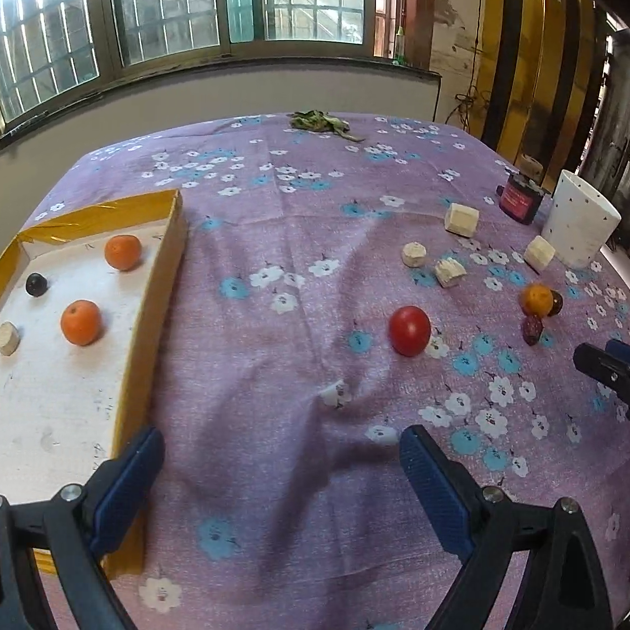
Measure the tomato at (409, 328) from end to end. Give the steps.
True span ≈ 3.3 cm
Edges: (409, 305), (409, 356)
Span in pixels = 356 - 305 = 51 px
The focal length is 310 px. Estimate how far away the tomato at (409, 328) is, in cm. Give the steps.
Depth = focal length * true span / span in pixels = 310 * 3.3 / 51 = 20.1 cm
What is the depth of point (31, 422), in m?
0.173
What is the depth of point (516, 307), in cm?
22.3
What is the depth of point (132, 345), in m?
0.161
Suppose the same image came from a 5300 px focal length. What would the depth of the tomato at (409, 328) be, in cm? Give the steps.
Depth = focal length * true span / span in pixels = 5300 * 3.3 / 51 = 342.9 cm
